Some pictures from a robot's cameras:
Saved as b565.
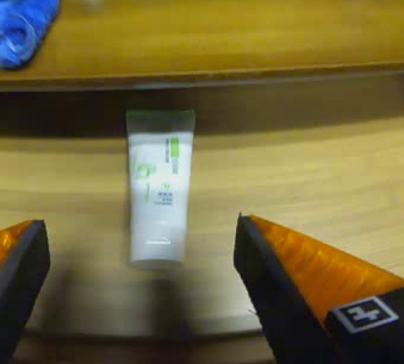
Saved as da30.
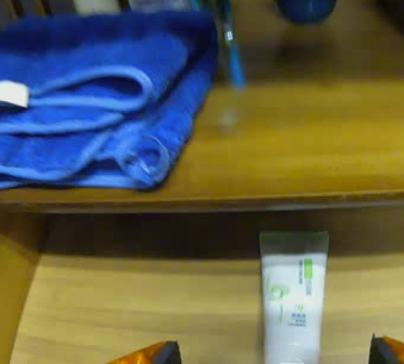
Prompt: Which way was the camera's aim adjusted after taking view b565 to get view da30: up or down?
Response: up

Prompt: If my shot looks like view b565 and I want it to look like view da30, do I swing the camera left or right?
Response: left

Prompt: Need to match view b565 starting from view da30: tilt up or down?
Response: down

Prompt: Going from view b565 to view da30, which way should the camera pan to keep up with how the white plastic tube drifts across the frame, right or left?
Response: right

